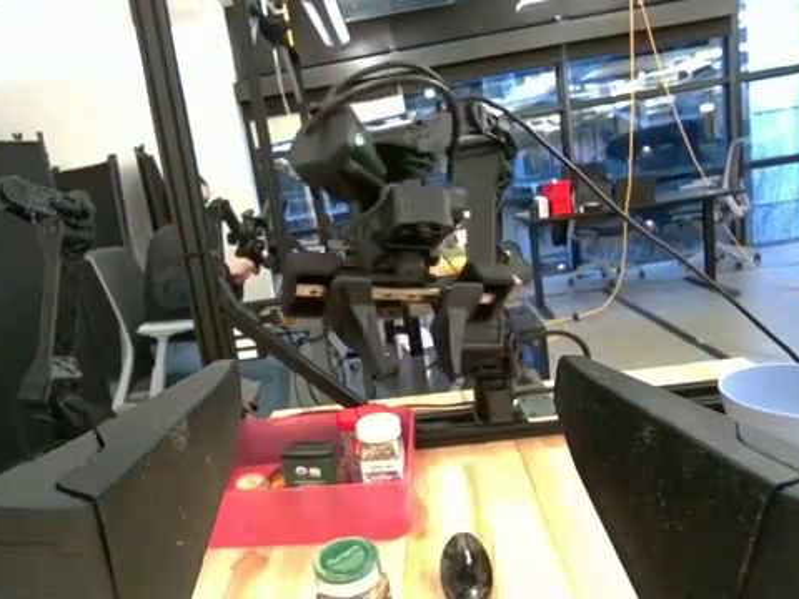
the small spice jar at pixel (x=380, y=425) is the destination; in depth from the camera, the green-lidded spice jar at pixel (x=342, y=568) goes farther
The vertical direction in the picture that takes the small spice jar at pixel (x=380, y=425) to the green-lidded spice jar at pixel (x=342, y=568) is down.
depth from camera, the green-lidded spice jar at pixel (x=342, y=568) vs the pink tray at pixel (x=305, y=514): closer
